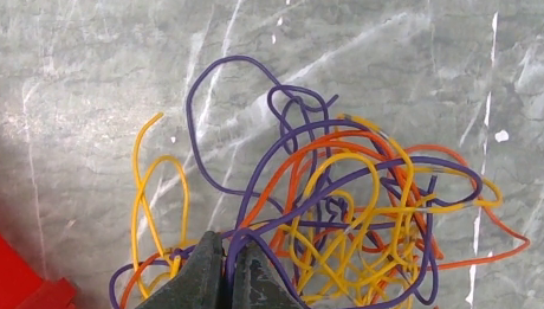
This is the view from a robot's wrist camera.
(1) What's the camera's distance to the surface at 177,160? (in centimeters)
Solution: 24.3 cm
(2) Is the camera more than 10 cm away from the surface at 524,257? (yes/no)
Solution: yes
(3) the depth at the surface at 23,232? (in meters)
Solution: 0.235 m
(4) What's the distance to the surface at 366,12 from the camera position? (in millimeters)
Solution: 252 mm
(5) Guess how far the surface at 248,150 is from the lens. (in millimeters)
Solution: 247 mm
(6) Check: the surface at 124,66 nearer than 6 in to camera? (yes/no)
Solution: no
